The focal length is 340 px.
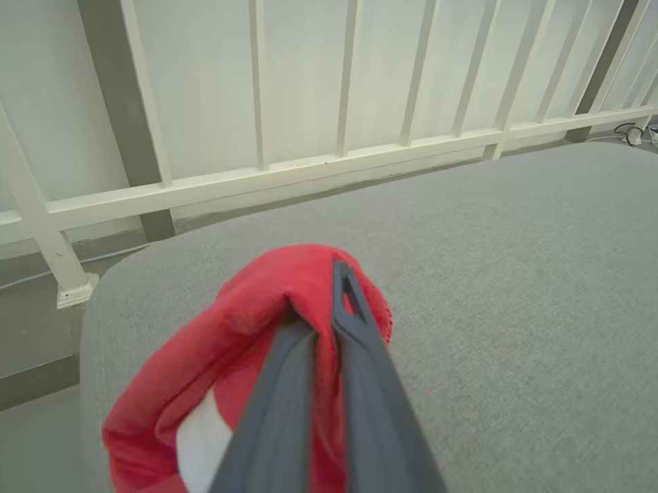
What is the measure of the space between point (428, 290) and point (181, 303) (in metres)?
0.181

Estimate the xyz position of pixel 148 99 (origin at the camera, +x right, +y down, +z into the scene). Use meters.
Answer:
(-0.290, -0.237, 0.518)

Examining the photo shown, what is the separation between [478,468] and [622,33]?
5.163 feet

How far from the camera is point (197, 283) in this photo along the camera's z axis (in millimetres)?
251

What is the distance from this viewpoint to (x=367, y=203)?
34.0 centimetres

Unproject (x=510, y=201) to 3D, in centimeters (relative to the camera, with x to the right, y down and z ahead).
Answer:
(19.8, -4.9, 37.1)

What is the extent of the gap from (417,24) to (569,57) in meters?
0.577

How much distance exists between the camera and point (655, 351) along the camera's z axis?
231mm

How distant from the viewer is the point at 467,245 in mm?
300

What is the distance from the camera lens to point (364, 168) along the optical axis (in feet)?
2.707

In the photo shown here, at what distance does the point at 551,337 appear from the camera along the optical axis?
0.231 metres

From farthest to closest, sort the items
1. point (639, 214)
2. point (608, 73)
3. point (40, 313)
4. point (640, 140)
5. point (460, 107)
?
point (640, 140) → point (608, 73) → point (460, 107) → point (40, 313) → point (639, 214)

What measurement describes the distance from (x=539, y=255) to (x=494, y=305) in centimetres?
9.1

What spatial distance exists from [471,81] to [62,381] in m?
1.096

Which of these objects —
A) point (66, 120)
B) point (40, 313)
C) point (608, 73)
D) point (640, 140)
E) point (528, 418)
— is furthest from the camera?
point (640, 140)

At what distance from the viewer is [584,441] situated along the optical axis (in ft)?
0.586

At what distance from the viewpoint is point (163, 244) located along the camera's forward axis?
0.296m

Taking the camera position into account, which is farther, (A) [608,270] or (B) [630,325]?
(A) [608,270]

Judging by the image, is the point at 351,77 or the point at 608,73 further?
the point at 608,73

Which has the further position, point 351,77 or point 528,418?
point 351,77

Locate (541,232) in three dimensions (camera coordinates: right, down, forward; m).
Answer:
(0.206, -0.014, 0.329)

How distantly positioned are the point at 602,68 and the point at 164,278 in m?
1.606

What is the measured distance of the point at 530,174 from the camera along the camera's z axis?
0.431 m
